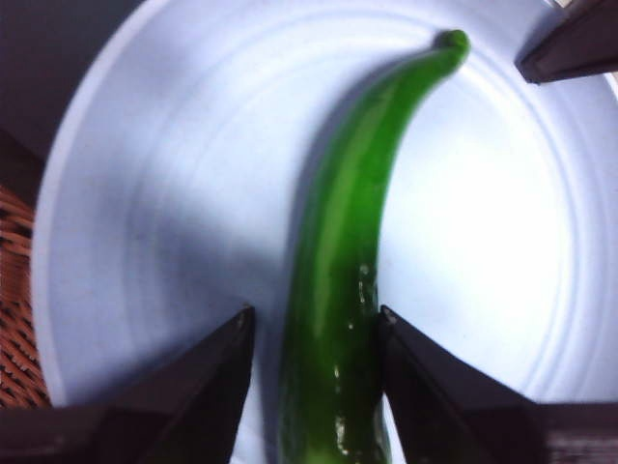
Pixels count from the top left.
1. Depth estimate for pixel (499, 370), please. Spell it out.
sixteen centimetres
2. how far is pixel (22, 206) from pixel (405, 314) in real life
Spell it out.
fifteen centimetres
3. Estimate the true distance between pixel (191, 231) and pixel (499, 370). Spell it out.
twelve centimetres
